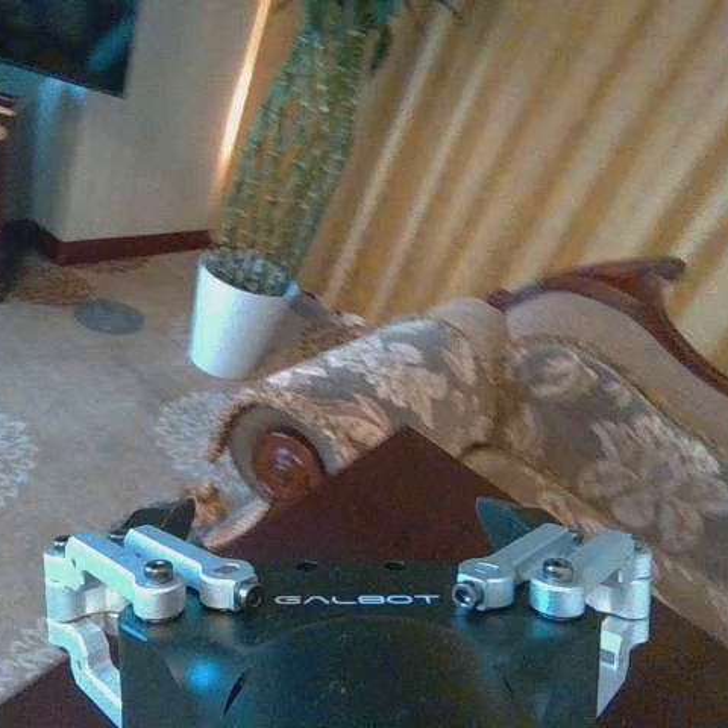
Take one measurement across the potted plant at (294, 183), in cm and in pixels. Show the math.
True size ≈ 29.4 cm
Edges: (239, 162), (330, 197)
Size in pixels = sqrt((330 - 239)^2 + (197 - 162)^2) = 97 px
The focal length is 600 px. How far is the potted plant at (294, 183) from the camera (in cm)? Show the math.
Depth = focal length * true size / size in pixels = 600 * 29.4 / 97 = 181.9 cm
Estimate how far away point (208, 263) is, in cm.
190.2
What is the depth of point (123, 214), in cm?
240.9
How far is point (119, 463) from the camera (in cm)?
152.9
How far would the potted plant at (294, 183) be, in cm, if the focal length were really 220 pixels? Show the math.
Depth = focal length * true size / size in pixels = 220 * 29.4 / 97 = 66.7 cm
